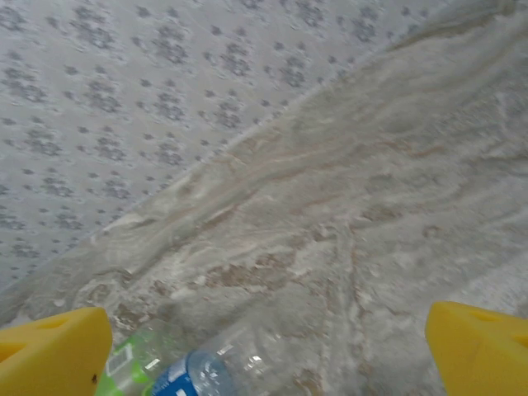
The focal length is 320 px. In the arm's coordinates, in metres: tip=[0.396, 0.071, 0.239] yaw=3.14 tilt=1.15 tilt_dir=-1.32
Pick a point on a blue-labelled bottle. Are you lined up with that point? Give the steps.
Blue-labelled bottle: pixel (194, 375)
Spot straight below the gripper: (409, 390)
Error right in the picture: about -0.158 m
Error up in the picture: about 0.016 m
Picture right, in the arm's axes = (cos(yaw), sin(yaw)) = (cos(3.14), sin(3.14)) = (-1.000, 0.002)
Picture up, in the arm's axes = (-sin(yaw), cos(yaw)) = (-0.002, -1.000)
Move = error right * picture right + error up * picture up = -0.158 * (-1.000, 0.002) + 0.016 * (-0.002, -1.000) = (0.158, -0.016) m
Goal = tip + move = (0.396, 0.071) + (0.158, -0.016) = (0.554, 0.055) m
Length of the move = sqrt(0.158^2 + (-0.016)^2) = 0.159 m
Lined up (within 0.02 m)? 0.159 >= 0.02, so no
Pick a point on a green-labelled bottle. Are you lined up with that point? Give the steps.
Green-labelled bottle: pixel (133, 359)
Spot straight below the gripper: (409, 390)
Error right in the picture: about -0.242 m
Error up in the picture: about 0.038 m
Picture right, in the arm's axes = (cos(yaw), sin(yaw)) = (cos(3.14), sin(3.14)) = (-1.000, 0.002)
Picture up, in the arm's axes = (-sin(yaw), cos(yaw)) = (-0.002, -1.000)
Move = error right * picture right + error up * picture up = -0.242 * (-1.000, 0.002) + 0.038 * (-0.002, -1.000) = (0.242, -0.038) m
Goal = tip + move = (0.396, 0.071) + (0.242, -0.038) = (0.638, 0.033) m
Length of the move = sqrt(0.242^2 + (-0.038)^2) = 0.245 m
Lined up (within 0.02 m)? 0.245 >= 0.02, so no
